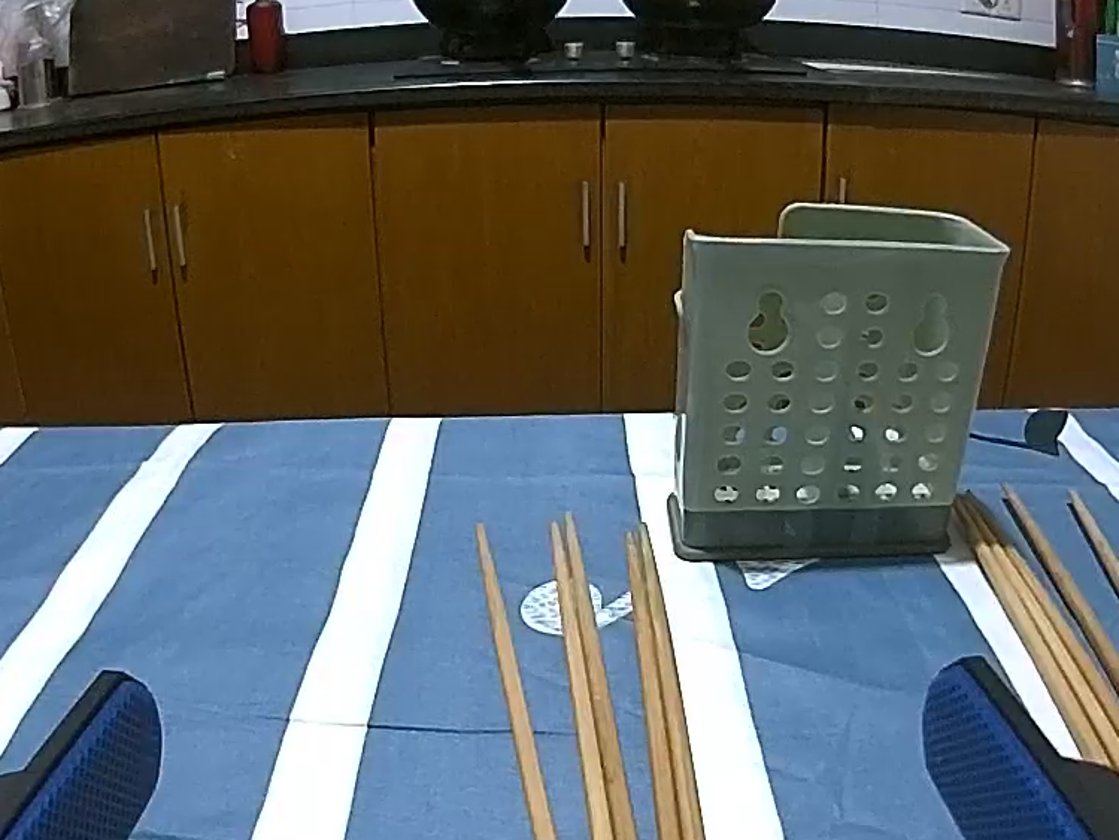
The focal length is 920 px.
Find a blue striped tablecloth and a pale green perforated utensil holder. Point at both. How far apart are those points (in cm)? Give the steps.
Blue striped tablecloth: pixel (249, 636), depth ~ 34.5 cm
Pale green perforated utensil holder: pixel (827, 378), depth ~ 36.0 cm
Offset across the image ~ 25.3 cm
Depth offset = 36.0 - 34.5 = 1.5 cm
Straight-line distance = sqrt(offset across the image**2 + depth offset**2) = sqrt(25.3**2 + 1.5**2) = 25.3 cm
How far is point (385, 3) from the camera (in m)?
1.882
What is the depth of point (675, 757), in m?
0.280
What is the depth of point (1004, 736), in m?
0.094
